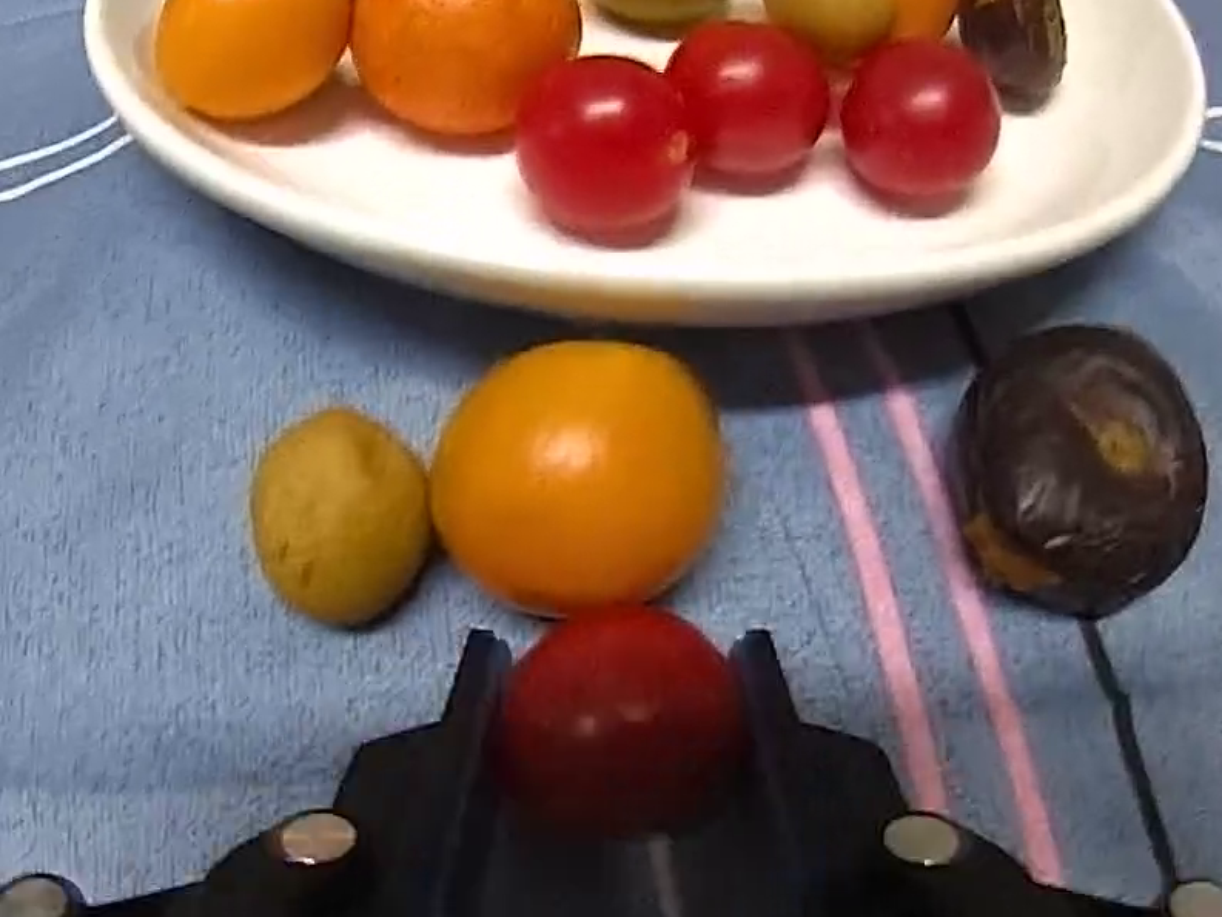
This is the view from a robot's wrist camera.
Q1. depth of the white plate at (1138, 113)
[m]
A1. 0.172

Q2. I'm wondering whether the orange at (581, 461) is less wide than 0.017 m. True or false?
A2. false

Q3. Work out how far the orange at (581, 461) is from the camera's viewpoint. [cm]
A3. 11.1

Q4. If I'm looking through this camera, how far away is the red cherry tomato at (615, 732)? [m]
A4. 0.100

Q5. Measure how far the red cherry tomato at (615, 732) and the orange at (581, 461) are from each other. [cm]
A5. 3.2

